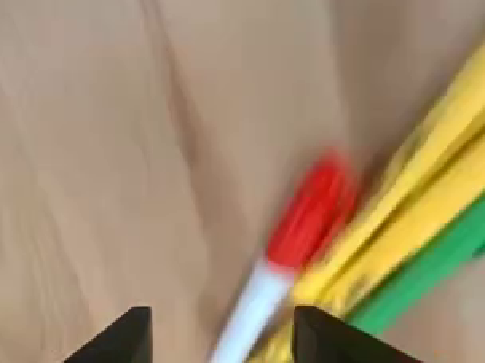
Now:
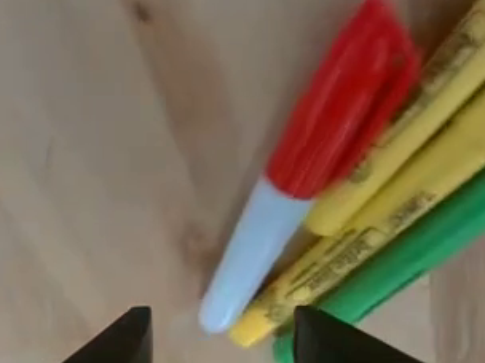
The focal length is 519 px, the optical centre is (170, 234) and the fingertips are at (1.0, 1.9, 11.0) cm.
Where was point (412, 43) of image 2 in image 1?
[352, 181]
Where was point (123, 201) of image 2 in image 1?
[159, 274]
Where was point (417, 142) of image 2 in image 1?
[361, 240]
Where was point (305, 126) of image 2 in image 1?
[292, 222]
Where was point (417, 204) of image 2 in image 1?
[362, 283]
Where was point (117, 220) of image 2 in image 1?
[152, 288]
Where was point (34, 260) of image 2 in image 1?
[85, 316]
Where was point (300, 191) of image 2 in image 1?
[289, 262]
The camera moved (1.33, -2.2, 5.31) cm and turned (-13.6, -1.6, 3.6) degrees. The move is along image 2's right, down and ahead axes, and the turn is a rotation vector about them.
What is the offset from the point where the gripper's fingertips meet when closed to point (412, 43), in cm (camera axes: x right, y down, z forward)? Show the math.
In image 1: (352, 181)
Lens distortion: small
Without the rotation = (352, 181) rotated by (13.6, 1.6, -3.6) degrees = (372, 37)
Disparity in x = 372 − 412 = -40 px
Pixels from centre = 372 − 170 = 202 px
Depth = (focal length × move right − pixels from centre × move ahead) / disparity = (519 × 1.33 − 202 × 5.31) / (-40) = (690.27 − 1072.62) / (-40) = -382.35 / (-40) = 9.6 cm
Right of the camera = (x − centre x) × depth / focal length = (412 − 170) × 9.6 / 519 = 4.5 cm
Down from the camera = (y − centre y) × depth / focal length = (43 − 234) × 9.6 / 519 = -3.5 cm
From the fingertips = (right, down, depth) − fingertips = (4.5, -3.5, 9.6) − (1.0, 1.9, 11.0) = (3.5, -5.4, -1.4) cm
Is that point where the fingertips would close? no
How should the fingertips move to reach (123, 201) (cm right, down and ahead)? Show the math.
In image 1: (159, 274)
Lens distortion: small
Without the rotation = (159, 274) rotated by (13.6, 1.6, -3.6) degrees = (172, 150)
Disparity in y = 150 − 201 = -51 px
Pixels from centre = 150 − 234 = -84 px
Depth = (focal length × move down − pixels from centre × move ahead) / disparity = (519 × (-2.2) − (-84) × 5.31) / (-51) = (-1141.8 − (-446.04)) / (-51) = -695.76 / (-51) = 13.6 cm
Right of the camera = (x − centre x) × depth / focal length = (123 − 170) × 13.6 / 519 = -1.2 cm
Down from the camera = (y − centre y) × depth / focal length = (201 − 234) × 13.6 / 519 = -0.9 cm
From the fingertips = (right, down, depth) − fingertips = (-1.2, -0.9, 13.6) − (1.0, 1.9, 11.0) = (-2.2, -2.8, 2.6) cm
Is that point where the fingertips would close? no
